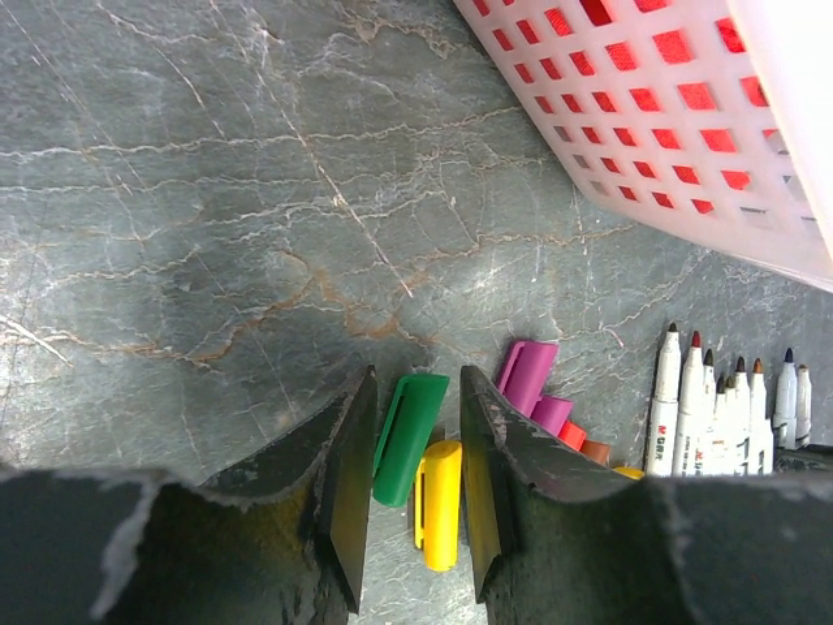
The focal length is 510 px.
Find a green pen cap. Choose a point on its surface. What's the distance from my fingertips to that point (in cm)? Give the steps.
Where the fingertips would meet: pixel (416, 377), depth ≈ 14.9 cm
Green pen cap: pixel (421, 391), depth ≈ 15.0 cm
Ahead = object depth − fingertip depth = 15.0 − 14.9 = 0.1 cm
Right of the fingertips ≈ 0.1 cm
Down from the fingertips ≈ 0.4 cm
Straight-line distance = √(ahead² + right² + down²) = √(0.1² + 0.1² + 0.4²) = 0.4 cm
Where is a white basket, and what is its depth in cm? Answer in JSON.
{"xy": [641, 90], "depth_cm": 10.2}
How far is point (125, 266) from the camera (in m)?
0.119
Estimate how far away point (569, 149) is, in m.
0.150
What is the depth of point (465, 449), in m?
0.126
